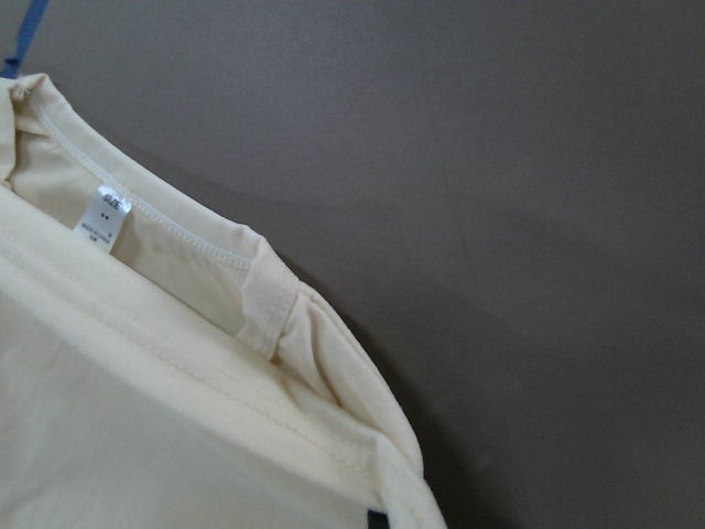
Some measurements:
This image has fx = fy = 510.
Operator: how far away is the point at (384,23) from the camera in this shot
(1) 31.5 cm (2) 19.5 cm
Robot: 2
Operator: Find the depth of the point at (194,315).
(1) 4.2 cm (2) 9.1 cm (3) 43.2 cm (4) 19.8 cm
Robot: 4
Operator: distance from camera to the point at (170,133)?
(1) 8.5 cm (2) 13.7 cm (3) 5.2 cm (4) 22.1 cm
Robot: 4
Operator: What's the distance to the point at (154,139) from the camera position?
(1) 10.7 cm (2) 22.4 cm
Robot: 2
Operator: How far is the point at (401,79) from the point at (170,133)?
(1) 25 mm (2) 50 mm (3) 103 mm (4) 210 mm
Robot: 3
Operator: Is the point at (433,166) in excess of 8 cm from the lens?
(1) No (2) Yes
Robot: 2
